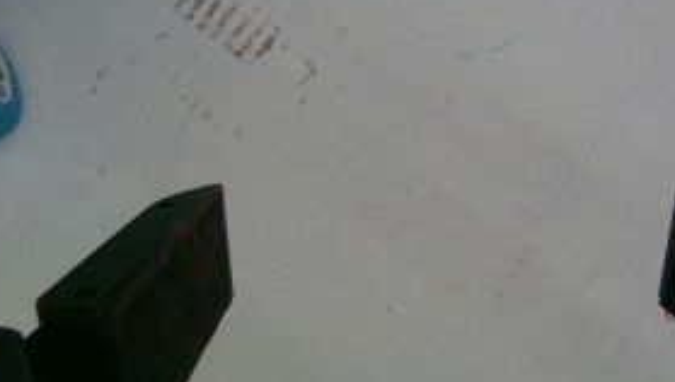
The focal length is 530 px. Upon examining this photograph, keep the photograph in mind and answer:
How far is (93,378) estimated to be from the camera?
0.223 ft

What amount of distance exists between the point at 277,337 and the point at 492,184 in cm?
13.6

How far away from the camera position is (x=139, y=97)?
0.32 metres

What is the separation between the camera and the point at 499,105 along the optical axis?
28.0 centimetres

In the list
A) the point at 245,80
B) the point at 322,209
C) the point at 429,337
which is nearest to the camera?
the point at 429,337

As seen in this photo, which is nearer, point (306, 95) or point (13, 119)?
point (306, 95)

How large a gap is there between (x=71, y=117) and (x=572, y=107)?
11.24 inches

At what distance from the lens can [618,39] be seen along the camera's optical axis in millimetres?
275

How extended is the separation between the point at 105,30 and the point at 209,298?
0.955 ft

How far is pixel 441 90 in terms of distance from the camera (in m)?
0.29

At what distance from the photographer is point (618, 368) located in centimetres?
24.0

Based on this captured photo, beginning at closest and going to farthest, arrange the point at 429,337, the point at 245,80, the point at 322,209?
1. the point at 429,337
2. the point at 322,209
3. the point at 245,80

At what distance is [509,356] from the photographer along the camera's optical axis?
0.823ft

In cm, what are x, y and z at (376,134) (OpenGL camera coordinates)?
(2.2, 3.1, -28.9)

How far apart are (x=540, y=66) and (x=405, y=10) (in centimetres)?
8.4

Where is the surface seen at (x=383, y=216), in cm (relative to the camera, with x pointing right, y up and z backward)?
(2.5, -1.3, -27.8)

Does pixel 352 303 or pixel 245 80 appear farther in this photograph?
pixel 245 80

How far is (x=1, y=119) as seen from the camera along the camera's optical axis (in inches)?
12.56

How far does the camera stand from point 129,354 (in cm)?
6.8

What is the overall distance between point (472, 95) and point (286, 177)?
11.2 centimetres

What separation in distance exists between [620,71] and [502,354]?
0.540 feet

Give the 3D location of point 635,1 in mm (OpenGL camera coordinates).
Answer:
(168, 108, -278)
